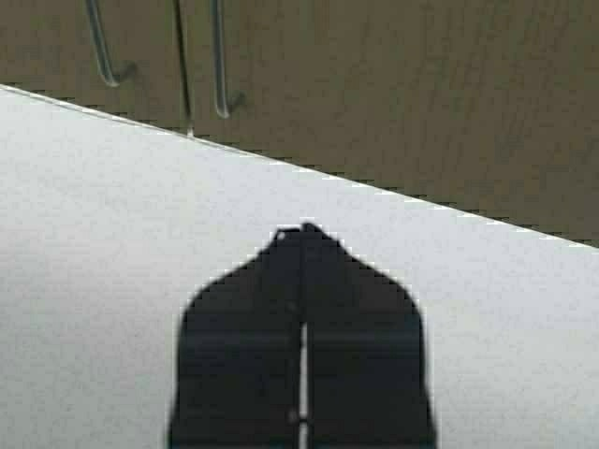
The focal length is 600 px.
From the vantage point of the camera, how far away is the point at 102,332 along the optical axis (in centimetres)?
60.5

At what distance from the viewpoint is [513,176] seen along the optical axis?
357 mm

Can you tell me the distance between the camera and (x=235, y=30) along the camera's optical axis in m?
0.351

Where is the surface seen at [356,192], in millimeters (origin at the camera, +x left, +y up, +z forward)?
(-38, 22, 766)

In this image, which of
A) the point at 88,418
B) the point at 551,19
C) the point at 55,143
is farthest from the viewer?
the point at 55,143

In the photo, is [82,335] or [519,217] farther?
[82,335]

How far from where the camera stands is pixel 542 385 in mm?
622

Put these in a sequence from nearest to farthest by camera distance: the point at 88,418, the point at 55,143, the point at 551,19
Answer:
the point at 551,19, the point at 88,418, the point at 55,143

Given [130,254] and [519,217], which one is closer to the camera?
[519,217]

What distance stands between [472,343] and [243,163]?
36.1 centimetres

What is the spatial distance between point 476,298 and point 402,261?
0.308 feet

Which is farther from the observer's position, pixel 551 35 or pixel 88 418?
pixel 88 418

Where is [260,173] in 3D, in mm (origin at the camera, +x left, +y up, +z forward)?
(85, 47, 776)

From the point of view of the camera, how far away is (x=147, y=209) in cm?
71.6

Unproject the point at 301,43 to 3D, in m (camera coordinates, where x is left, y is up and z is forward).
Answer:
(0.014, 0.096, 0.345)

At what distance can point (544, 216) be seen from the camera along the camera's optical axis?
0.368 m

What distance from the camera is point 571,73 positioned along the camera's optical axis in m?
0.306

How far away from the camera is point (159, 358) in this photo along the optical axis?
593mm

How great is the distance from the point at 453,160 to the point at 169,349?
0.369 metres

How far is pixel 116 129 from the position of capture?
0.800 metres

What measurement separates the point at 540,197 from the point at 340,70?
0.142 metres

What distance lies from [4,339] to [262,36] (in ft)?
1.419

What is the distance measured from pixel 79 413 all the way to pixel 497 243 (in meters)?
0.501
